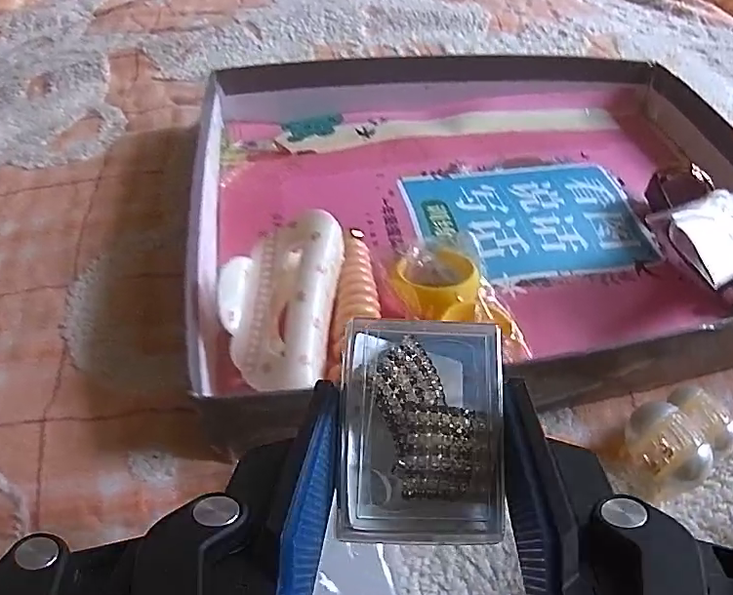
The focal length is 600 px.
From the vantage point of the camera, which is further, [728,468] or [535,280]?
[535,280]

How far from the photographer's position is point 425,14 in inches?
18.68

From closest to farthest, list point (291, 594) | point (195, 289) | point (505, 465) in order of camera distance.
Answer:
point (291, 594), point (505, 465), point (195, 289)

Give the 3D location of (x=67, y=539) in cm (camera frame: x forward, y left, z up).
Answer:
(17.6, 10.3, -8.4)

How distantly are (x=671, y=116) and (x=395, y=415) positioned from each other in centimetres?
34.7

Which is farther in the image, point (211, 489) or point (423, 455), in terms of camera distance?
point (211, 489)

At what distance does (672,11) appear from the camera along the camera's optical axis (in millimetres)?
568

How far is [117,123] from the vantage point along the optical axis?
14.05 inches

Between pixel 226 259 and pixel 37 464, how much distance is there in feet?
0.416

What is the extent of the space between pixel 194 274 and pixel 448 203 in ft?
0.447

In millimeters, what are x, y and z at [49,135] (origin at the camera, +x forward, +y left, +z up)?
(347, 211, 102)

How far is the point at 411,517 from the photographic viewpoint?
0.362ft

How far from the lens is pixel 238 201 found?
29.9 centimetres

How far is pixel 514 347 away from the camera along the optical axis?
0.231 meters

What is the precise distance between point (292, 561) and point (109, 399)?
0.166 m

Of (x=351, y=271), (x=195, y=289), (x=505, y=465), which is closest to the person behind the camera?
(x=505, y=465)

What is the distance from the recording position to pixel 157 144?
1.111 feet

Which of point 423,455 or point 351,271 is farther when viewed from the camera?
point 351,271

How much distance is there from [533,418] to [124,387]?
0.173 m

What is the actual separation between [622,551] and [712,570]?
0.014 m

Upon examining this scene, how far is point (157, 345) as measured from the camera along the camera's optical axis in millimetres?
238

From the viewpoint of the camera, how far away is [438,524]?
10.9 cm

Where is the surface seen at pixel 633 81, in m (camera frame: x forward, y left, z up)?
(0.372, -0.186, 0.150)
